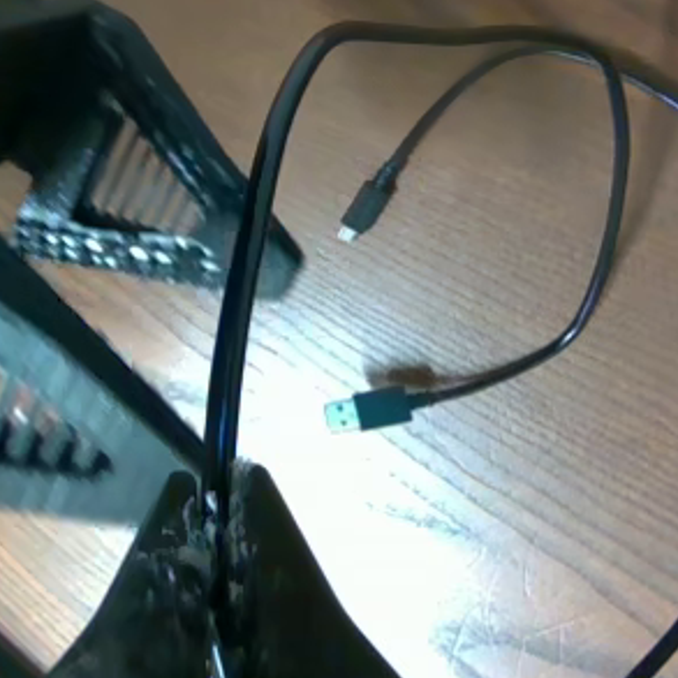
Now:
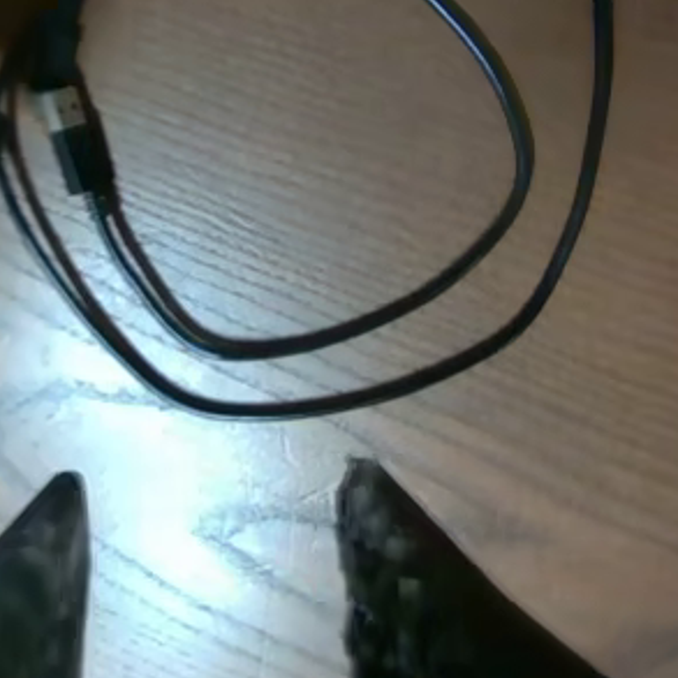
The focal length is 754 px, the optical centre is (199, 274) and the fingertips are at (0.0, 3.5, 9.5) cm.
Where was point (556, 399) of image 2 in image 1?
out of view
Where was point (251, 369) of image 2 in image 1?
[503, 506]
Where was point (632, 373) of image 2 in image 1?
out of view
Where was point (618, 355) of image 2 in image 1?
out of view
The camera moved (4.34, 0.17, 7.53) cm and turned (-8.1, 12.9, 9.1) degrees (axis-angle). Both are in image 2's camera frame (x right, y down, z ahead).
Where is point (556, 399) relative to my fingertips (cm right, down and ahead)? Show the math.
Match in image 1: out of view, so can't triangulate
Estimated depth ≈ 23.3 cm
Right of the camera = (x − centre x) × depth ÷ focal length = (556 − 199) × 23.3 ÷ 754 = 11.0 cm
Down from the camera = (y − centre y) × depth ÷ focal length = (399 − 274) × 23.3 ÷ 754 = 3.9 cm
Offset = (right, down, depth) − fingertips = (11.0, 3.9, 23.3) − (0.0, 3.5, 9.5) = (11.0, 0.4, 13.8) cm
Would the fingertips close on that exact spot? no
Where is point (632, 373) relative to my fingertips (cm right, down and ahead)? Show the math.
Match in image 1: out of view, so can't triangulate
Estimated depth ≈ 22.6 cm
Right of the camera = (x − centre x) × depth ÷ focal length = (632 − 199) × 22.6 ÷ 754 = 13.0 cm
Down from the camera = (y − centre y) × depth ÷ focal length = (373 − 274) × 22.6 ÷ 754 = 3.0 cm
Offset = (right, down, depth) − fingertips = (13.0, 3.0, 22.6) − (0.0, 3.5, 9.5) = (13.0, -0.5, 13.1) cm
Would the fingertips close on that exact spot? no
